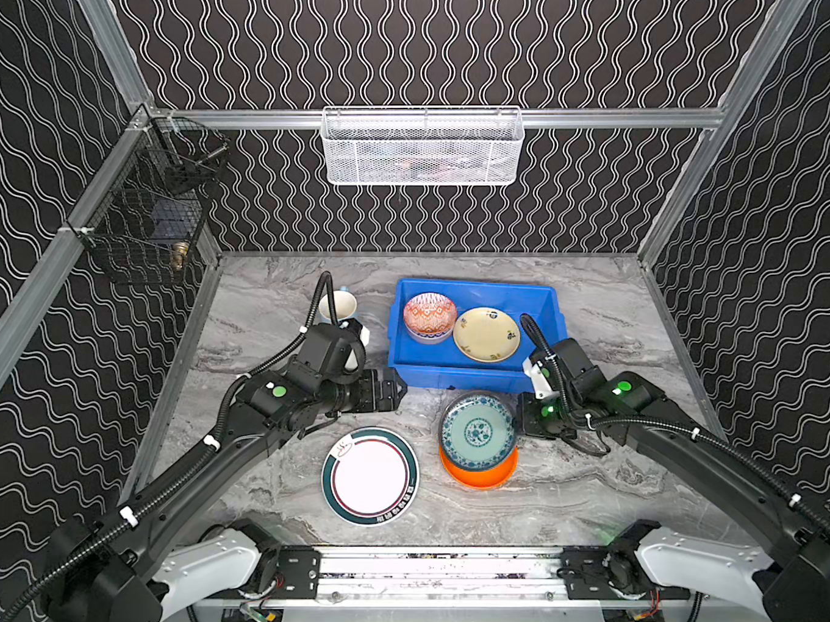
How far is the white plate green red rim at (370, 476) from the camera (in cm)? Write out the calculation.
Endpoints: (348, 432), (392, 520)
Actual span ≈ 18.0 cm
Apparent span = √((392 − 348)² + (520 − 432)²) = 98 px
Focal length ≈ 460 px
Depth = focal length × actual span ÷ apparent span = 460 × 18.0 ÷ 98 = 84.5 cm
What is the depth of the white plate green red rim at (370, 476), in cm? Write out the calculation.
Endpoints: (326, 498), (414, 454)
Actual span ≈ 17.9 cm
Apparent span = √((414 − 326)² + (498 − 454)²) = 98 px
Depth = focal length × actual span ÷ apparent span = 460 × 17.9 ÷ 98 = 84.0 cm
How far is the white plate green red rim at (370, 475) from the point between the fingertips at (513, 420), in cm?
28.4
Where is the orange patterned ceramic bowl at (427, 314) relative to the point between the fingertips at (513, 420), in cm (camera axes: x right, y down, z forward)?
-14.2, -18.3, 23.5
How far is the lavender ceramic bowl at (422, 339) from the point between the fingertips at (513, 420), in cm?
26.4
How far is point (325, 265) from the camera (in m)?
1.207
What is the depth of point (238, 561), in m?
0.604
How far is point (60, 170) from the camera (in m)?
0.719
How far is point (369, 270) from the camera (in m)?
1.197
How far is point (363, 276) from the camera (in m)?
1.180
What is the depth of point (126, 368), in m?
0.894
